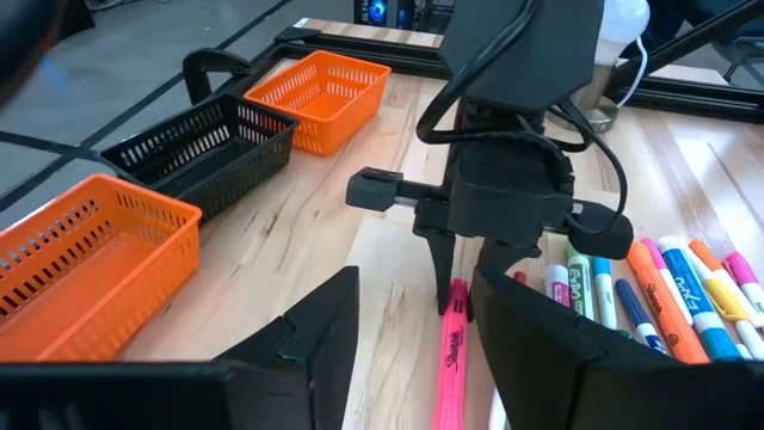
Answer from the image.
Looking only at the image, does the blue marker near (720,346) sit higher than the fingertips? No.
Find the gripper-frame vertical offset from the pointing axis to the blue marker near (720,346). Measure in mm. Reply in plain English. The up/down offset of the blue marker near (720,346) from the tool axis, in the gripper's own frame, is 126 millimetres down.
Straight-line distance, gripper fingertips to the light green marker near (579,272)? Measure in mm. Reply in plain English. About 256 millimetres from the light green marker near (579,272).
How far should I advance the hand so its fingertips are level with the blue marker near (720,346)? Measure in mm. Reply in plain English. About 132 millimetres along the axis.
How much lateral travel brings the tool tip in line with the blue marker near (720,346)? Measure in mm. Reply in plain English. 231 millimetres right.
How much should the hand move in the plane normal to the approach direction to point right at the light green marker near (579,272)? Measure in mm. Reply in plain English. To center the light green marker near (579,272) on the tool axis, the gripper moves 149 millimetres right and 94 millimetres down.
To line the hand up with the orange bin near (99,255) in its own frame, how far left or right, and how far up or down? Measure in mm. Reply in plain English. The sideways and vertical offset from the gripper's axis to the orange bin near (99,255) is 253 millimetres left and 85 millimetres down.
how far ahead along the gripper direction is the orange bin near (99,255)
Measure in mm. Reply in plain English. The orange bin near (99,255) is 198 millimetres ahead.
